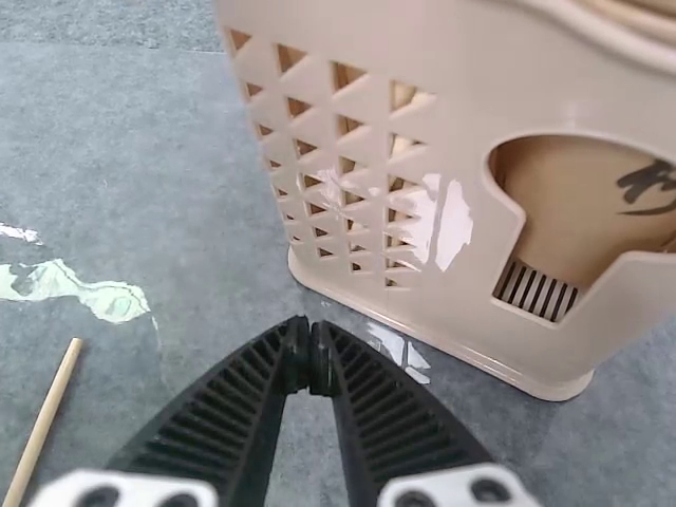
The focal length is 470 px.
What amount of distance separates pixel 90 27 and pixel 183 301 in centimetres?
24.5

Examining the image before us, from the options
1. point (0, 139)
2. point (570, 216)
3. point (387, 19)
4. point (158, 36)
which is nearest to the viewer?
point (387, 19)

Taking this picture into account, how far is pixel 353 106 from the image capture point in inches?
4.61

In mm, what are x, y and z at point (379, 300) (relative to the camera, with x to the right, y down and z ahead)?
(13, 20, 205)

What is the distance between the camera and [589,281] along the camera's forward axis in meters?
0.134

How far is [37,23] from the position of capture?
35.1 cm

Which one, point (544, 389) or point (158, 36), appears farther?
point (158, 36)

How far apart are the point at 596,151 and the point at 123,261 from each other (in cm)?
21.8

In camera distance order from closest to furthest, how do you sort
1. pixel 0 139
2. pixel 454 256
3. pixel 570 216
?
1. pixel 570 216
2. pixel 454 256
3. pixel 0 139

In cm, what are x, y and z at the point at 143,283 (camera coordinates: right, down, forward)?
(-10.0, 1.4, 23.2)

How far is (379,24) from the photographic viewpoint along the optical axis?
9.4 cm

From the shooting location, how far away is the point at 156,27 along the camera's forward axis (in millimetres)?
339

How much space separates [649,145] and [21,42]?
406 mm

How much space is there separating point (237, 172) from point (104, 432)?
0.143 m

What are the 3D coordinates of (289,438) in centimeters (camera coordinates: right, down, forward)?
(-2.4, 7.4, 19.2)

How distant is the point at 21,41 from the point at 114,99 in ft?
0.362

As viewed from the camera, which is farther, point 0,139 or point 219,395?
point 0,139

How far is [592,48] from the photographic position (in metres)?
0.077

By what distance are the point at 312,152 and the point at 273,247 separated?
4.13 inches

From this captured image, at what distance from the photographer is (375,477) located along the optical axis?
0.079 meters

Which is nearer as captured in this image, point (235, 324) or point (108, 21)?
point (235, 324)

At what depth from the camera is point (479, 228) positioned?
0.427ft

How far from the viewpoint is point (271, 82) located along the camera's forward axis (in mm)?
126
